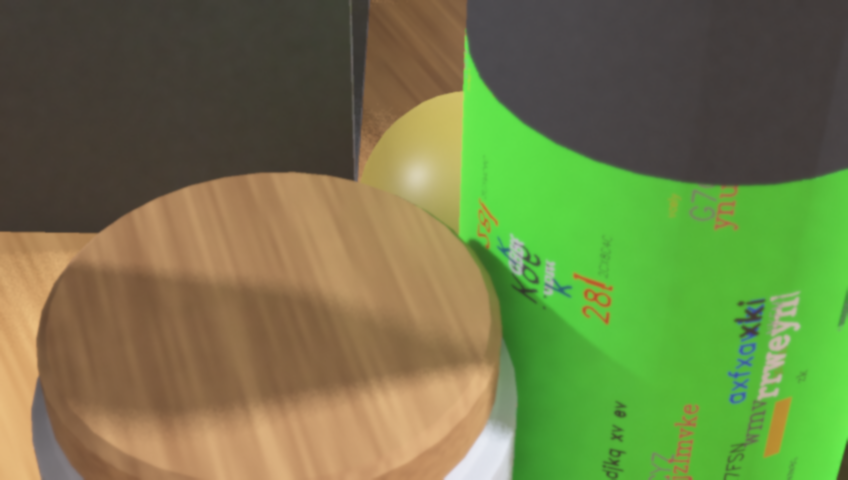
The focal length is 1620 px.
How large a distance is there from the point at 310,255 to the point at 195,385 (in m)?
0.04

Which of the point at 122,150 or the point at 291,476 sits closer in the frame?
the point at 291,476

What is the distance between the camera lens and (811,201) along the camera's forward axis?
0.900 feet

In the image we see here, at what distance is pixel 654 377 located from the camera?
301 mm

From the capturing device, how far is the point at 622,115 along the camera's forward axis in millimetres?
265

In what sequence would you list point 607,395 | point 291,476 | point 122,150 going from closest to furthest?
point 291,476, point 607,395, point 122,150

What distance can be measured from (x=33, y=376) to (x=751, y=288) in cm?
23.5

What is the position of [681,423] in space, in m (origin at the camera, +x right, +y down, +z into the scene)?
(0.049, 0.035, 0.308)

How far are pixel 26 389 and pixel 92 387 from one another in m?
0.18

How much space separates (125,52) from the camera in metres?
0.45

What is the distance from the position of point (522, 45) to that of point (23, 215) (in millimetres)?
258

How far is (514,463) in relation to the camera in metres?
0.34

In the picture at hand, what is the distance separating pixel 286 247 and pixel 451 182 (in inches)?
4.92

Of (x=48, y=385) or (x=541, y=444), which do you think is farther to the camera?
(x=541, y=444)

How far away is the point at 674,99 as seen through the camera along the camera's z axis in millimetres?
260

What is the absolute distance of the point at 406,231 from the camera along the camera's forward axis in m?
0.30

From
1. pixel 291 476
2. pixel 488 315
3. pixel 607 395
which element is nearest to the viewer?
pixel 291 476

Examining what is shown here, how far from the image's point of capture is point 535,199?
289 millimetres

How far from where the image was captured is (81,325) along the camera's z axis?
0.28m

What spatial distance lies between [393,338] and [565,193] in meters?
0.04

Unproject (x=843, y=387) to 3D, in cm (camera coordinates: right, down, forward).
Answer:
(8.3, 2.9, 32.1)

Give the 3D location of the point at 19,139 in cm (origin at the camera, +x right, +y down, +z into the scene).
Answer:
(-11.7, -2.9, 47.0)
